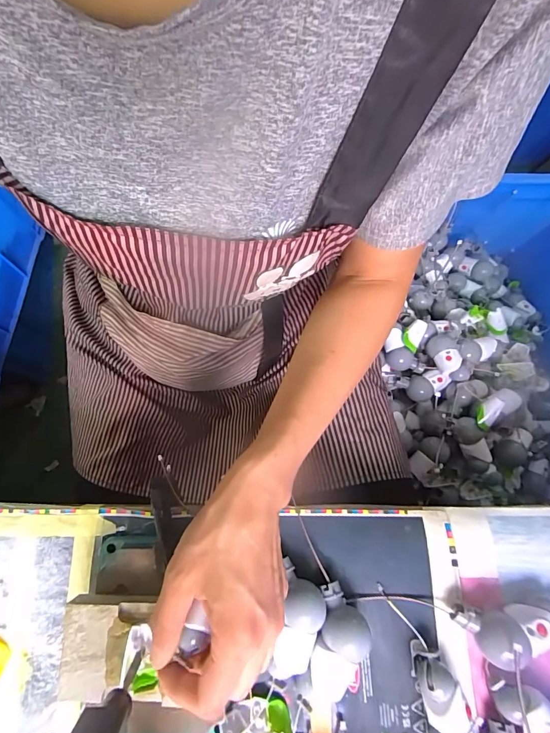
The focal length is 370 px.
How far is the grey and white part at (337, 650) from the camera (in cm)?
29.3
